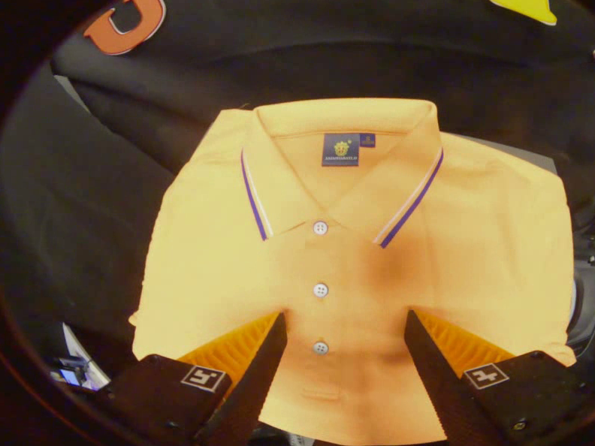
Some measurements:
**the folded yellow polo shirt located at (x=476, y=249) further than 9 inches from cam
True or false?**
false

**what depth is the lowest button located at (x=321, y=348) at**
~4.7 inches

**From where this photo was taken, how far away is the spot at pixel (x=154, y=182)?**
~31.6 inches

**What distance is the spot at pixel (x=385, y=184) from the camera at?**
~5.1 inches

